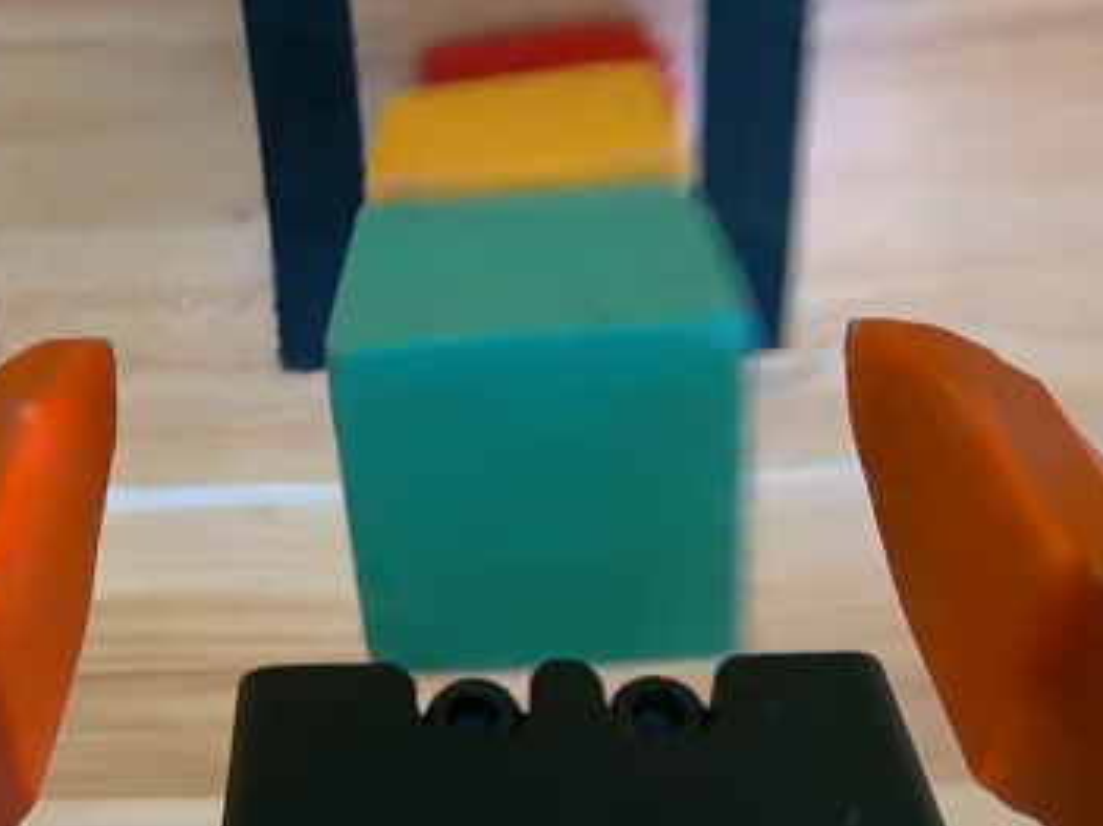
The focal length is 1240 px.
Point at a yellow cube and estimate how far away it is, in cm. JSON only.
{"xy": [526, 130], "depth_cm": 17.7}
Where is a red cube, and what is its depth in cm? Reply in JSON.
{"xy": [542, 51], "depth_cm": 22.5}
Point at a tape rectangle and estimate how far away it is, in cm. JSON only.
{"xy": [290, 146], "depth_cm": 23.5}
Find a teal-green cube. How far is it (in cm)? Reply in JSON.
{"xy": [542, 409], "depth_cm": 12.6}
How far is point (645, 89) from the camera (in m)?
0.190
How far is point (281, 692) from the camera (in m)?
0.079
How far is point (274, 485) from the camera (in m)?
0.267
